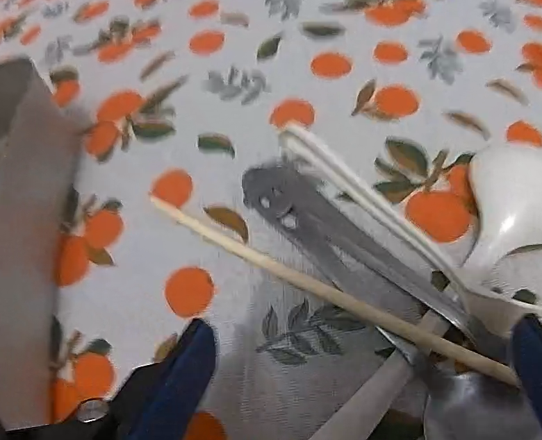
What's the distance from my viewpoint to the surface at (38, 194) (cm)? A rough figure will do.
Close to 17 cm.
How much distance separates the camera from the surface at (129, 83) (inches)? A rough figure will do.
It's about 9 in away.
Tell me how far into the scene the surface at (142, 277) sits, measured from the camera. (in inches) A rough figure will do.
Roughly 7 in from the viewpoint.
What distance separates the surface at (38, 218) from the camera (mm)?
169 mm from the camera.
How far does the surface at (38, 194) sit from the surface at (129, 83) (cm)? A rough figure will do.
~9 cm
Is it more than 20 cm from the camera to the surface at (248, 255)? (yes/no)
No
